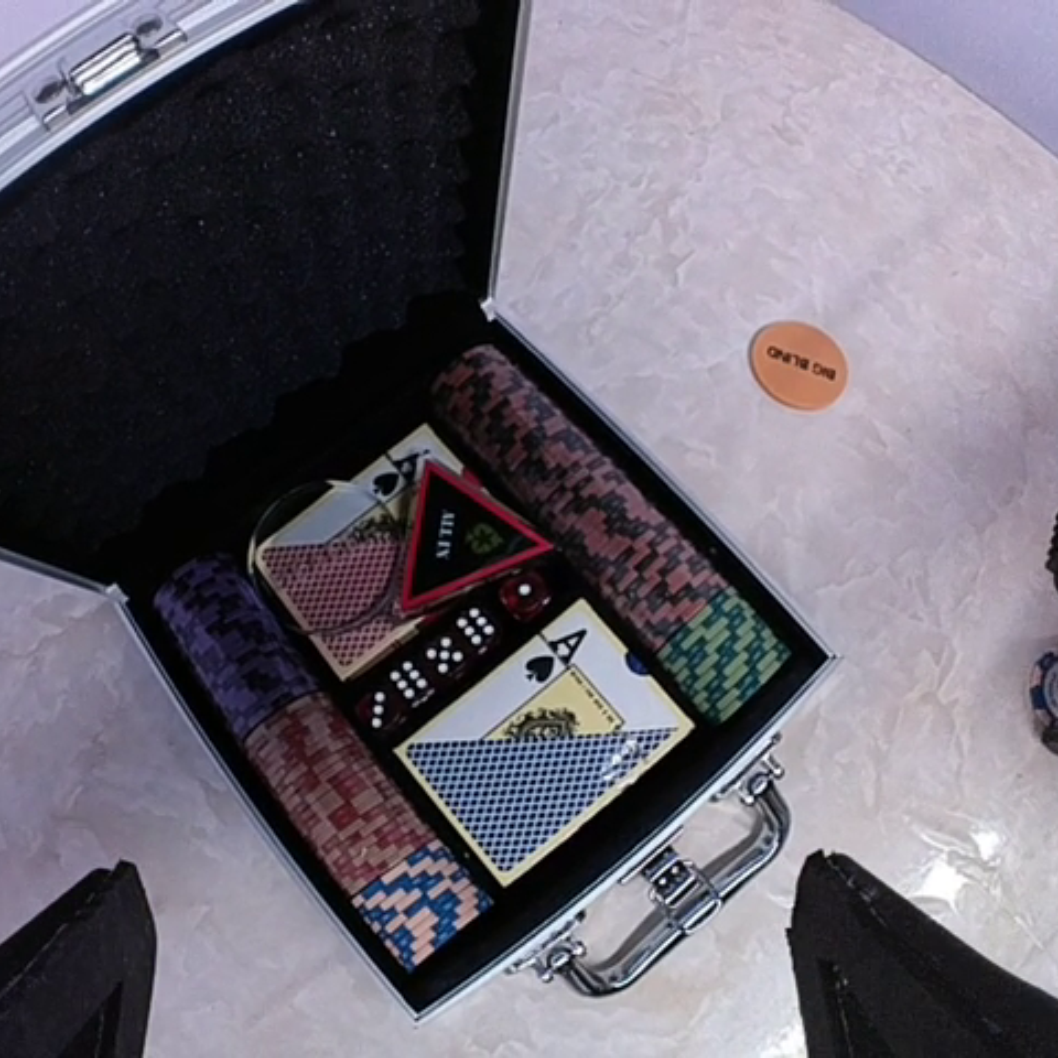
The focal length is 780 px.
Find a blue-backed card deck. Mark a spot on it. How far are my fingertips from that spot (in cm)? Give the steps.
Where the fingertips would meet: pixel (468, 914), depth ≈ 9.4 cm
Blue-backed card deck: pixel (571, 721), depth ≈ 27.2 cm
Ahead = object depth - fingertip depth = 27.2 - 9.4 = 17.8 cm
Right of the fingertips ≈ 3.9 cm
Down from the fingertips ≈ 1.8 cm
Total distance = √(ahead² + right² + down²) = √(17.8² + 3.9² + 1.8²) = 18.3 cm
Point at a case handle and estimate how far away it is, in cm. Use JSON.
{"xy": [688, 893], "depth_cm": 25.7}
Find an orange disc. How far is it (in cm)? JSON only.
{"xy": [796, 362], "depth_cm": 34.2}
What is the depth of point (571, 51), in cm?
44.2
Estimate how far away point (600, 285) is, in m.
0.37
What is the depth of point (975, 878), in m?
0.25
